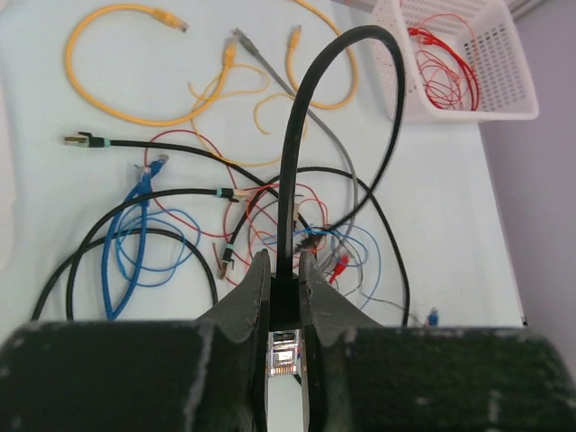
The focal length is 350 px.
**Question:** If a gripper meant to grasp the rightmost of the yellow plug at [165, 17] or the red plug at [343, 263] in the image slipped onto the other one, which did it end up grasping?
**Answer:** The yellow plug.

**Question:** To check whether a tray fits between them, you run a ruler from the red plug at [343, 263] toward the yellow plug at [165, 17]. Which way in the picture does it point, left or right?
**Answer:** Left.

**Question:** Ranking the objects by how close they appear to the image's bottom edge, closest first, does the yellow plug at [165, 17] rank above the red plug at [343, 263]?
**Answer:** No.

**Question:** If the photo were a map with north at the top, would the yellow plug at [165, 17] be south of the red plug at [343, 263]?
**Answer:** No.

